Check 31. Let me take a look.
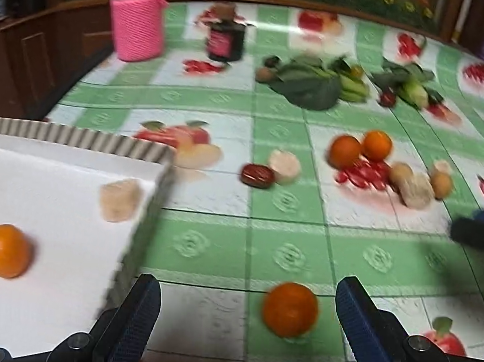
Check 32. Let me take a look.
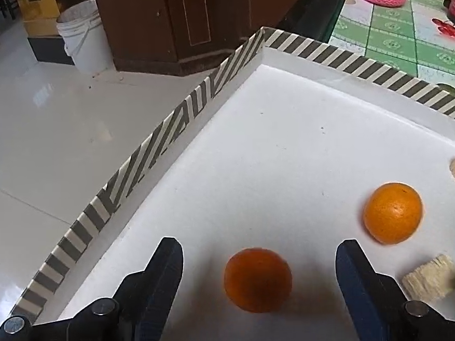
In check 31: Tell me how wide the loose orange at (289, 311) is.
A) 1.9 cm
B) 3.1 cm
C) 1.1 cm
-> B
